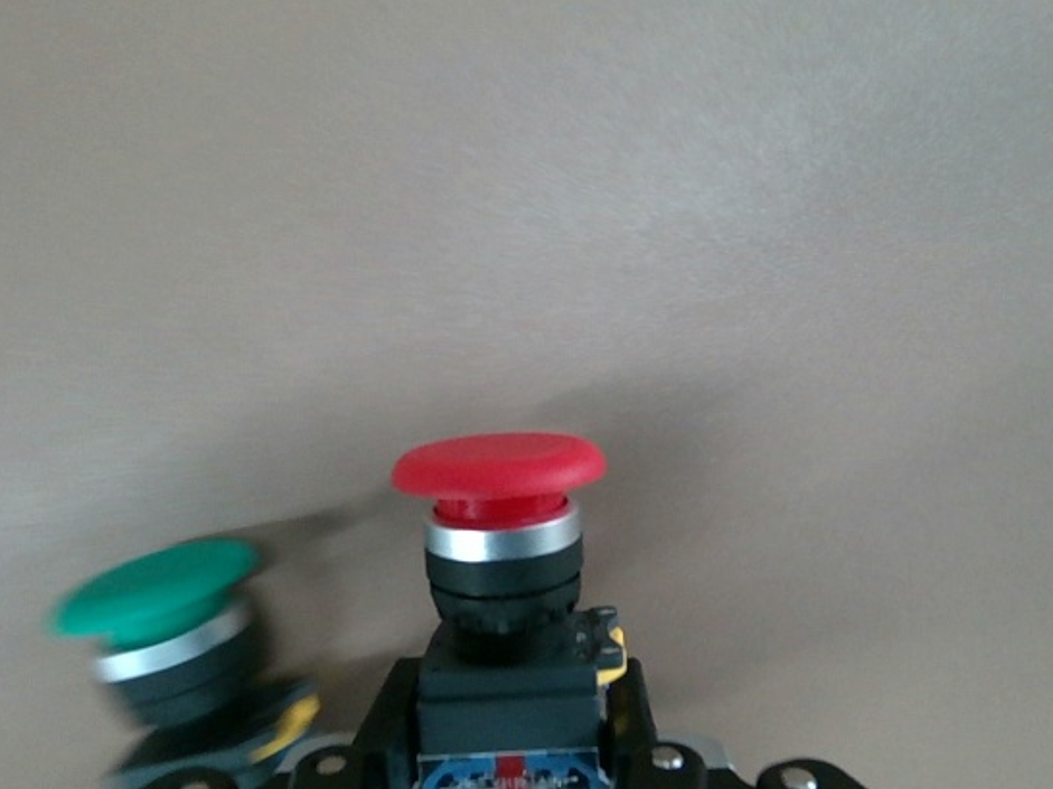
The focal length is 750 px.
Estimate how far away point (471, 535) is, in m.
0.126
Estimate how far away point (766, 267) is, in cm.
16.4
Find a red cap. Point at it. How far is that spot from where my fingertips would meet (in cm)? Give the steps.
Where the fingertips would meet: pixel (516, 697), depth ≈ 16.4 cm
Red cap: pixel (500, 473), depth ≈ 12.7 cm
Forward = object depth - fingertip depth = 12.7 - 16.4 = -3.7 cm
Right of the fingertips ≈ 0.0 cm
Down from the fingertips ≈ -5.2 cm
Distance = √(forward² + right² + down²) = √((-3.7)² + 0.0² + (-5.2)²) = 6.4 cm
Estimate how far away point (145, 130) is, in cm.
16.0
